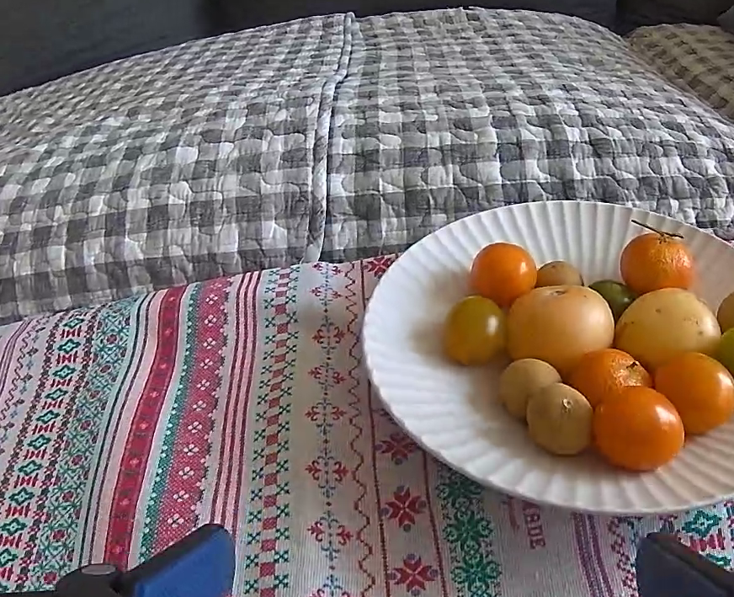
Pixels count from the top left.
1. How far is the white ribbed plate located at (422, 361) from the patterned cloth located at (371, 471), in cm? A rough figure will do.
5 centimetres
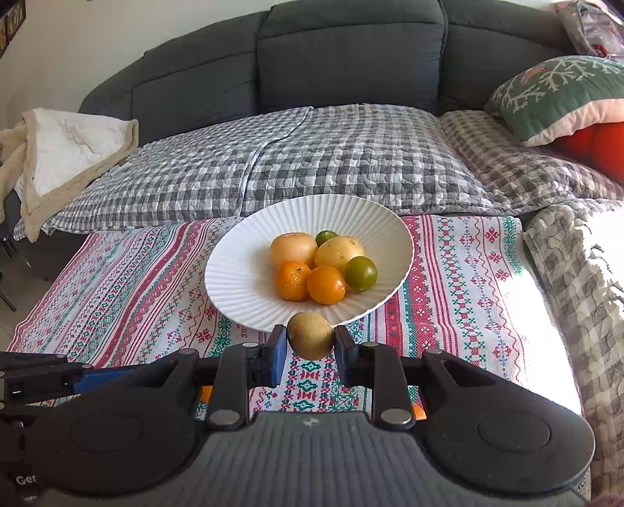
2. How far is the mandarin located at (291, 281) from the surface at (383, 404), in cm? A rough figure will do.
20 centimetres
